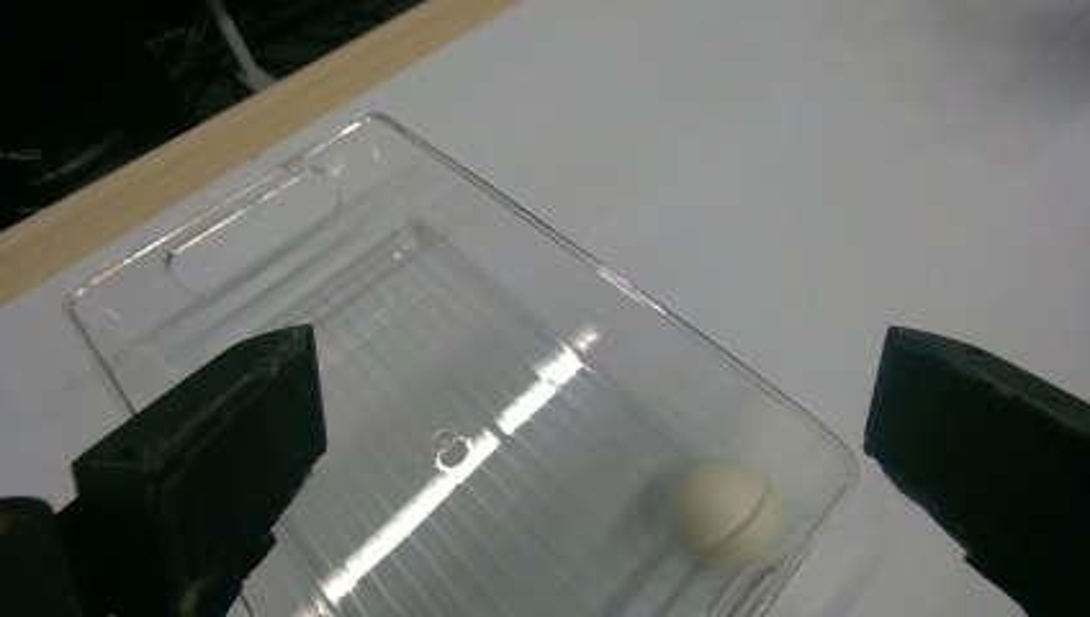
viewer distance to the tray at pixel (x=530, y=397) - 26.5 centimeters
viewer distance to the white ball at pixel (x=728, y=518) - 19.1 centimeters
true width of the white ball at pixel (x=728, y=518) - 3.7 centimeters
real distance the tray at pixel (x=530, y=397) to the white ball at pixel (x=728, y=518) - 10.6 centimeters
